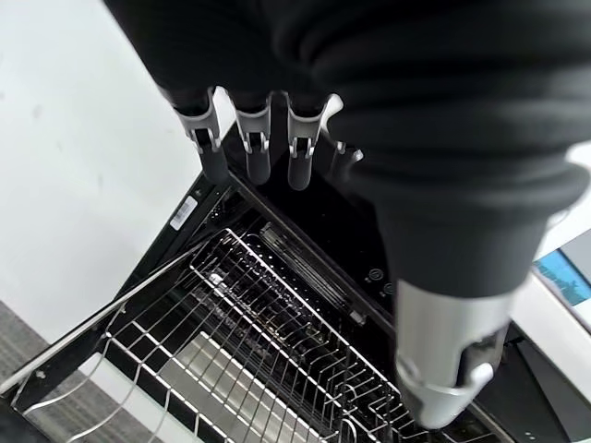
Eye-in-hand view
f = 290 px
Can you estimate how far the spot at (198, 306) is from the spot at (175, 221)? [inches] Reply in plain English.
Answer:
Straight-line distance, the spot at (175, 221) to the spot at (198, 306): 7.4 inches.
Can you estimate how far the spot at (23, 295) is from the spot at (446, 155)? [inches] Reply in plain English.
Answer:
Straight-line distance, the spot at (446, 155) to the spot at (23, 295): 32.0 inches.
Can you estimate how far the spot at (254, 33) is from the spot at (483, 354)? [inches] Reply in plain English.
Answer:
Straight-line distance, the spot at (483, 354) to the spot at (254, 33): 3.4 inches.
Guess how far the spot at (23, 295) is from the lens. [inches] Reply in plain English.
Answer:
The distance from the camera to the spot at (23, 295) is 23.3 inches.
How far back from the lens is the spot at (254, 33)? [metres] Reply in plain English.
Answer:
The range from the camera to the spot at (254, 33) is 0.061 metres.
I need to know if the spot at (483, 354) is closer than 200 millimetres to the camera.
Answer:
yep
